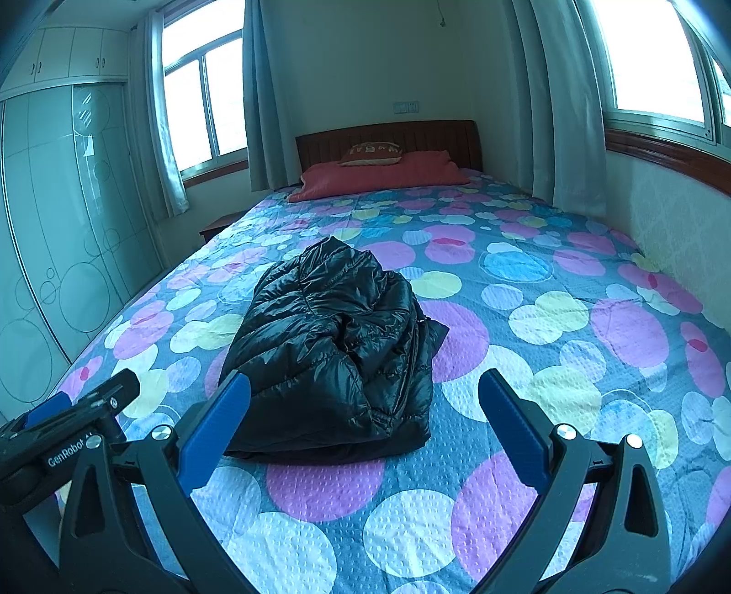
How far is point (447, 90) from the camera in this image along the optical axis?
1.50 m

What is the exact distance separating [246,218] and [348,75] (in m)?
1.24

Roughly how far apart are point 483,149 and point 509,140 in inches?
18.52

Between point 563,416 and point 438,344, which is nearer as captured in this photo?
point 563,416

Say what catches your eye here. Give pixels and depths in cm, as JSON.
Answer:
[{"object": "wooden headboard", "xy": [389, 135], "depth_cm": 164.2}, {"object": "small cushion", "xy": [373, 153], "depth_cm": 142.6}, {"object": "red pillow", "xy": [389, 178], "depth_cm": 138.3}]

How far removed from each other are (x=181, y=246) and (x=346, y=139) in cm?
170.8

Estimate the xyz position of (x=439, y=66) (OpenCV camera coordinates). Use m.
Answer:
(0.497, -1.591, 1.409)

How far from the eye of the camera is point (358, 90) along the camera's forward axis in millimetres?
1547

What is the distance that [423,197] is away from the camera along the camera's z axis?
1.10m

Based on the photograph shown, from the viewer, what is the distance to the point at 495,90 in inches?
43.86

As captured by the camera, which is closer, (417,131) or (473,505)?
(473,505)

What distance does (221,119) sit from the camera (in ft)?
5.62

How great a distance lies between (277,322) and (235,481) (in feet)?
0.60

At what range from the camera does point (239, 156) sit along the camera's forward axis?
185.6 cm

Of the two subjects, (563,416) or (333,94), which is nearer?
(563,416)

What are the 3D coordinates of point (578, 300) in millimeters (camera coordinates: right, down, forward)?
(371, 7, 393)

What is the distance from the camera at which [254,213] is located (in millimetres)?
1343

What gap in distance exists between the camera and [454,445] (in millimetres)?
247
